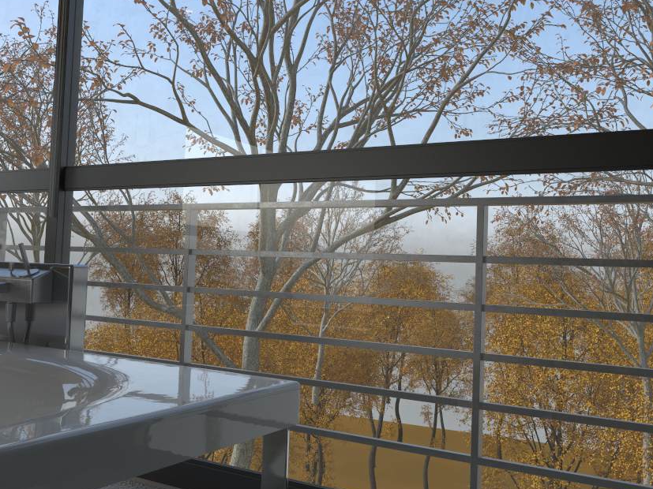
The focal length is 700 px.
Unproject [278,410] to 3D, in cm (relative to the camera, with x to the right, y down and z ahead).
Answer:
(-9, 31, 132)

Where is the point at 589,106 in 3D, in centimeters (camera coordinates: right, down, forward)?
(127, -67, 343)

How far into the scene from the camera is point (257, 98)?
11750 mm

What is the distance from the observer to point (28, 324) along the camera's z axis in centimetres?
186

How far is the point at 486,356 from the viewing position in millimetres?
4771

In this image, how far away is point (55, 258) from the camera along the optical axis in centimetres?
259

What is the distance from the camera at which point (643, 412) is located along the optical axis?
29.3 metres

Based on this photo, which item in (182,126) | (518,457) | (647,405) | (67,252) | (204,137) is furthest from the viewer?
(518,457)

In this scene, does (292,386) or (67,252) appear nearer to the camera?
(292,386)

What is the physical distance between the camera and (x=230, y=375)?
1419 millimetres

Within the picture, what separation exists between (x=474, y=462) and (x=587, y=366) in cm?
102

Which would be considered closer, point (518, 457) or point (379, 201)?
point (379, 201)

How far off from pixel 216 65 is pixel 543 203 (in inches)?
95.4

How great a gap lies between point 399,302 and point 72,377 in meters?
3.53

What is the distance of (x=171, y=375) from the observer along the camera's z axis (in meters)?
1.38

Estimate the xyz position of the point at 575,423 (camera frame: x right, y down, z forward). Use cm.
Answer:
(1627, 1176, 4682)

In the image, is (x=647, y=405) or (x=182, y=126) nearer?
(x=182, y=126)

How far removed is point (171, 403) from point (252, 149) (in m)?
12.1

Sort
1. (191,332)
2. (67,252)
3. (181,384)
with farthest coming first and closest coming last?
1. (67,252)
2. (191,332)
3. (181,384)

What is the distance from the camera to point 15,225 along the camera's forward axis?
14.3 feet

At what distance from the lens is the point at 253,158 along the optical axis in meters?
2.19

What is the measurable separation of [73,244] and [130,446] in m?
3.35

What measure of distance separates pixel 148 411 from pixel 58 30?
208cm
